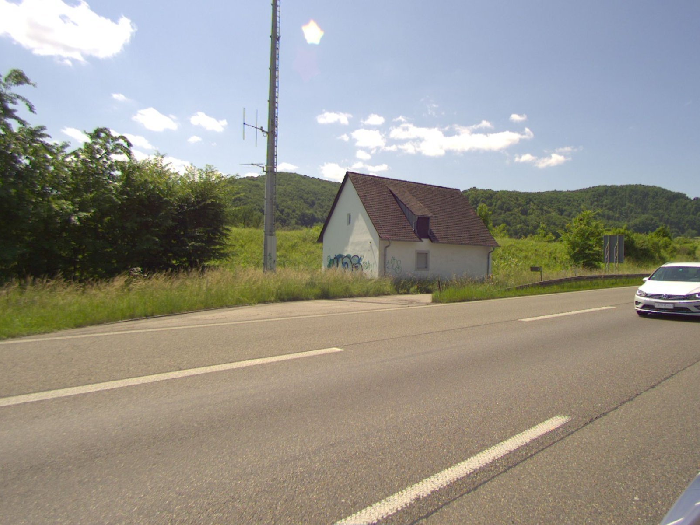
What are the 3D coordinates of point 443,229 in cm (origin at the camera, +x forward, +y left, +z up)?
(2803, -613, 208)

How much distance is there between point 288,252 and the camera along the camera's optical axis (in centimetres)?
3387

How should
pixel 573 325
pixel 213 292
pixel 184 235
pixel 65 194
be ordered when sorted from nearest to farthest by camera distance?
pixel 573 325 < pixel 213 292 < pixel 65 194 < pixel 184 235

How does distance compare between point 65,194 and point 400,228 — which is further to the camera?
point 400,228

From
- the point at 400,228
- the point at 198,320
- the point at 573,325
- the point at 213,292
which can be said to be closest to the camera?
the point at 573,325

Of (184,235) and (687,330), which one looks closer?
(687,330)

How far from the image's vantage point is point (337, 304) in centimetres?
1626

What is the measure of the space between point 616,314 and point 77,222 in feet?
59.1

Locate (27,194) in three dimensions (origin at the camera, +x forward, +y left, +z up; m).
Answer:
(17.97, 13.01, 2.63)

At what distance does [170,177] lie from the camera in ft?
67.3

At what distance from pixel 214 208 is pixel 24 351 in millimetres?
16037

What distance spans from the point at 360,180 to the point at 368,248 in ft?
14.7

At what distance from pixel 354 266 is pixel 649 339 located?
19.8 meters

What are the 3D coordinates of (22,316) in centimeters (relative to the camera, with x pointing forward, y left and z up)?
(1032, 756, -120)

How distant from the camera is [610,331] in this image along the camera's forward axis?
9.11m

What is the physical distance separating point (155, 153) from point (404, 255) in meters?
14.3

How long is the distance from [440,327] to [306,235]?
93.2 ft

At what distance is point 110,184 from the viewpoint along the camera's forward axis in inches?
666

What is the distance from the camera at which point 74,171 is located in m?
17.8

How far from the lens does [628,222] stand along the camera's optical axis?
1775 inches

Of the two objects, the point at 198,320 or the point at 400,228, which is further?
the point at 400,228

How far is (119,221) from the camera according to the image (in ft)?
58.5

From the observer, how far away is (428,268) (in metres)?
27.0
